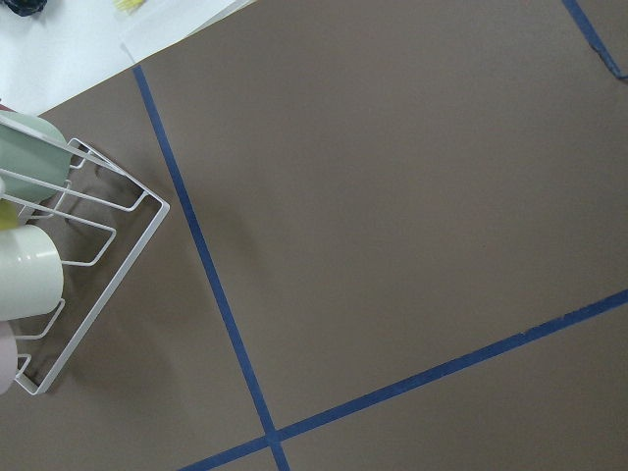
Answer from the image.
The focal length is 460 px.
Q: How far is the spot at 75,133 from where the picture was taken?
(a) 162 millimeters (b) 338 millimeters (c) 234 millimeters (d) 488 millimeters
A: d
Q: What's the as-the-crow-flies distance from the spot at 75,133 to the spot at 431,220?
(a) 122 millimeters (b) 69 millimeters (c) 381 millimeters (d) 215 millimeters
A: c
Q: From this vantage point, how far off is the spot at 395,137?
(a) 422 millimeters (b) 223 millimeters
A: a
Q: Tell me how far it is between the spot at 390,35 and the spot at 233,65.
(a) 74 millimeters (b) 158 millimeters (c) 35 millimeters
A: b
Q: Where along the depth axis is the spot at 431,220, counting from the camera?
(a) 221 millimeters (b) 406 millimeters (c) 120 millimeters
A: b
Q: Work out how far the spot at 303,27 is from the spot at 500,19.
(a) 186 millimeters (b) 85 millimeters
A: a
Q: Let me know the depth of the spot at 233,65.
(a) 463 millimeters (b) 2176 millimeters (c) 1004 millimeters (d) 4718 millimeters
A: a
